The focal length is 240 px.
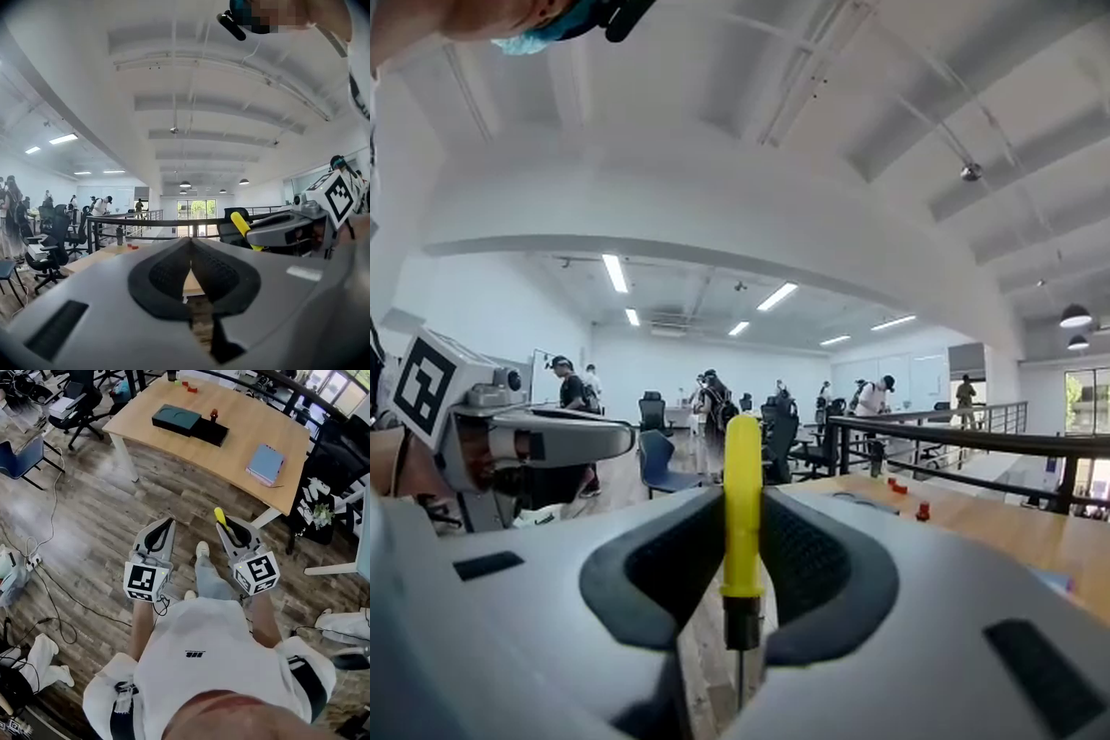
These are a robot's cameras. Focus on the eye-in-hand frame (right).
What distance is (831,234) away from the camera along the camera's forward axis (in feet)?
6.202

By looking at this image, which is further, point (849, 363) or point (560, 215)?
point (849, 363)

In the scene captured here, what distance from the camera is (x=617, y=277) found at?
3227mm

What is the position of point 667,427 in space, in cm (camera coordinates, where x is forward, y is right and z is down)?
(423.4, -134.7, 108.2)

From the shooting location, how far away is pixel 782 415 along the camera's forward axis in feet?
6.972

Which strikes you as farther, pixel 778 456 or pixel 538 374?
pixel 538 374

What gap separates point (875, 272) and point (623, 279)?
11.284ft

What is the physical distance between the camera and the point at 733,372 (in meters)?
5.711

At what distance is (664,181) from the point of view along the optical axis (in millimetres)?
1470

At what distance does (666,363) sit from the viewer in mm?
5445

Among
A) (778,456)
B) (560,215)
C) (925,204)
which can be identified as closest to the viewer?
(560,215)

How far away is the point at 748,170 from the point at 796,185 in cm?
47.5

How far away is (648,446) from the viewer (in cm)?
186.0

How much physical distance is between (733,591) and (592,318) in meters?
6.162

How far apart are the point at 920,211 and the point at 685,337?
5175 mm

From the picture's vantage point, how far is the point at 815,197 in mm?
1881

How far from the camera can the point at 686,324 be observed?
5501mm

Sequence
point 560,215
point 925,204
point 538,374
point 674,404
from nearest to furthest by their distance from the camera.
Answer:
point 560,215 → point 925,204 → point 538,374 → point 674,404

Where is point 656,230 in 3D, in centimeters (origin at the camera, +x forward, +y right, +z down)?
(143.3, -56.9, -95.4)

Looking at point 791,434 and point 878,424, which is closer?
point 878,424

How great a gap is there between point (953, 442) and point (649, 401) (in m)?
4.348

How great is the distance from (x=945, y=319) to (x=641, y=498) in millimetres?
4400

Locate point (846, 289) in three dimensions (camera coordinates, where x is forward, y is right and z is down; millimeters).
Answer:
(2046, 1001, -754)
